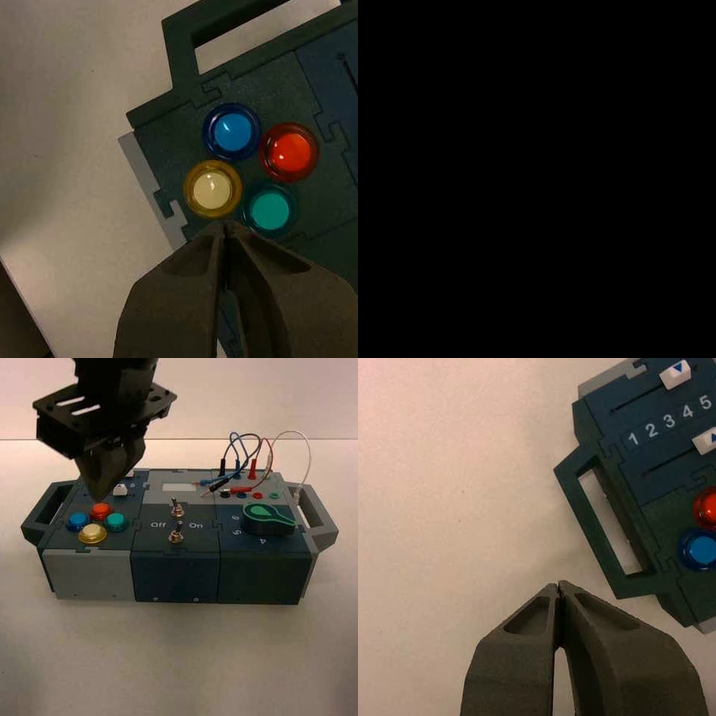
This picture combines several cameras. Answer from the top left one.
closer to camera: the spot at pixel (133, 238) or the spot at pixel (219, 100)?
spot at pixel (219, 100)
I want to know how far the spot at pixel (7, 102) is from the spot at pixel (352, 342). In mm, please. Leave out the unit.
305
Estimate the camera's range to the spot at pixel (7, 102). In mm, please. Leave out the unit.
297
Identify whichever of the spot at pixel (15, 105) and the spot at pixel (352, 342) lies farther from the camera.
spot at pixel (15, 105)
